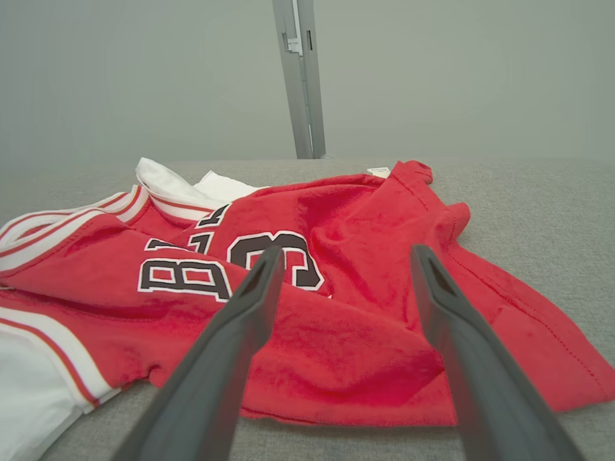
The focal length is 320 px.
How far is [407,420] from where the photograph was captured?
0.467 ft

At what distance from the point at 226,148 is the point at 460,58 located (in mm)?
551

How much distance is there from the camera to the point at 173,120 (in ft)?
2.532

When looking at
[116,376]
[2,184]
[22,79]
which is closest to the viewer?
[116,376]

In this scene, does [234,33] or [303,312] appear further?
[234,33]

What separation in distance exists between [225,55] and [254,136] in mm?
174

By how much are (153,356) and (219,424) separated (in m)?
0.140

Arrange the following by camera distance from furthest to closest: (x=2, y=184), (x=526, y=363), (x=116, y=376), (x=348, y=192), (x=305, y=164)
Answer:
(x=2, y=184), (x=305, y=164), (x=348, y=192), (x=116, y=376), (x=526, y=363)

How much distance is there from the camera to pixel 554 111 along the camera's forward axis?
1.966 feet

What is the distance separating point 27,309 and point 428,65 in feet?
2.273

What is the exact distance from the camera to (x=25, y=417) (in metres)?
0.178

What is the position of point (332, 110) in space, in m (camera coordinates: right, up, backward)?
(0.057, 0.267, -0.698)

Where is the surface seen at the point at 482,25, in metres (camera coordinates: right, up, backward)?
(0.323, 0.380, -0.547)

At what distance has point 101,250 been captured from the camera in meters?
0.241

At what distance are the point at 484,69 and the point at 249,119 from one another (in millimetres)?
507

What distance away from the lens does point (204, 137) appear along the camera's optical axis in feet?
2.566

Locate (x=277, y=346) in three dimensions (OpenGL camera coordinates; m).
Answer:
(-0.017, -0.066, -0.183)

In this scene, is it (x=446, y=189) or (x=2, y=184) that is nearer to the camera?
(x=446, y=189)

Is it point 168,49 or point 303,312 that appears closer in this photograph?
point 303,312

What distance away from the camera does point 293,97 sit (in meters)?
0.687

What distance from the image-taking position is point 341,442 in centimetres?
15.3

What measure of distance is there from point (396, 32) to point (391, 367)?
633mm

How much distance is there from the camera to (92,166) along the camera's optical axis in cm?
51.2
